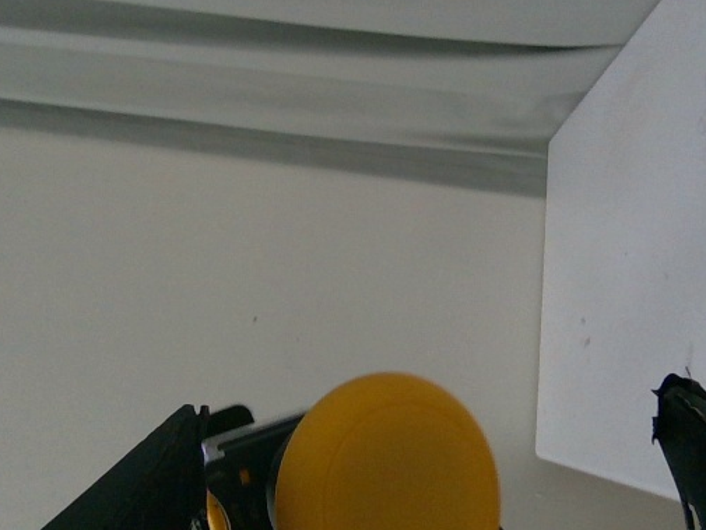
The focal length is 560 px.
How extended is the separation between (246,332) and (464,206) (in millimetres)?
379

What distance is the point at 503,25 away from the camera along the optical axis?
1.935 ft

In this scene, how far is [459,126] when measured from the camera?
813 mm

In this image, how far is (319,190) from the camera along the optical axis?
84.8 centimetres

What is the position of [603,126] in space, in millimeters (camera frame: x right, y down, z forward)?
(301, -166, 667)

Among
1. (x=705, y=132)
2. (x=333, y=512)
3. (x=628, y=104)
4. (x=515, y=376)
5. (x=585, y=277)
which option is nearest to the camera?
(x=333, y=512)

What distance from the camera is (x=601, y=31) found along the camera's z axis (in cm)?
60.3

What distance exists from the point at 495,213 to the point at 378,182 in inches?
7.32

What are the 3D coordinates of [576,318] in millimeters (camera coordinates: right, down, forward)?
(280, 67, 689)

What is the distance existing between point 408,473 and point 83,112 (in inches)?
34.39

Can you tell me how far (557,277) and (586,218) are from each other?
0.107m

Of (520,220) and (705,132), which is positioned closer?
(705,132)

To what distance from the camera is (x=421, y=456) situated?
79mm

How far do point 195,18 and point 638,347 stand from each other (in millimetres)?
564

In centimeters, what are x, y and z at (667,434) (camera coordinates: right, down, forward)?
(5.6, 3.0, 9.6)

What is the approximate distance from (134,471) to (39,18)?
679 mm

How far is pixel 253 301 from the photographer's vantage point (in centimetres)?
82.2

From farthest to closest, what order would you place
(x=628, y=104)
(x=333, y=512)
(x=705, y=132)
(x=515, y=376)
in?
(x=515, y=376) → (x=628, y=104) → (x=705, y=132) → (x=333, y=512)

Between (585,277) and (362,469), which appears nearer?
(362,469)

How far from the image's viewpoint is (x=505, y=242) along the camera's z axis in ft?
2.773

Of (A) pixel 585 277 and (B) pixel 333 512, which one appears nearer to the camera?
(B) pixel 333 512

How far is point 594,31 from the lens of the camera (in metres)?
0.603

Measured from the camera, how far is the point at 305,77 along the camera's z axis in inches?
27.34
